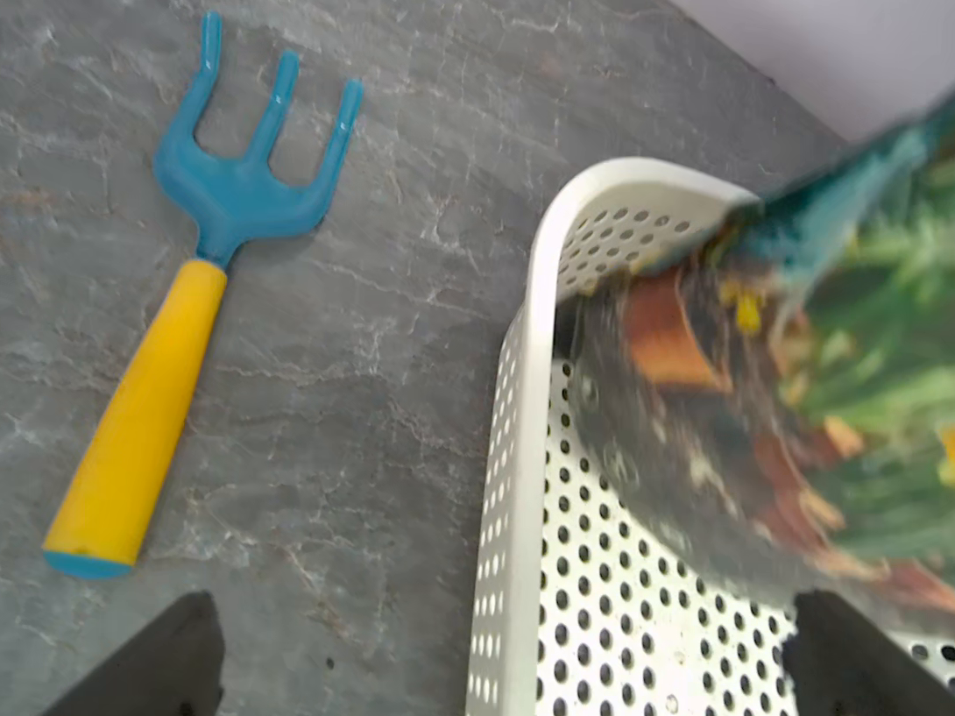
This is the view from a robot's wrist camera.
Does the white basket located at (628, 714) lie left or right of the jaws? Answer in JSON. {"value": "right"}
would 5 in of forward travel leave the gripper short of the white basket
Answer in JSON. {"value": false}
Along the gripper frame's vertical axis, how far is the white basket from where the gripper points, in inches? Answer in JSON. Positive means up. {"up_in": -6}
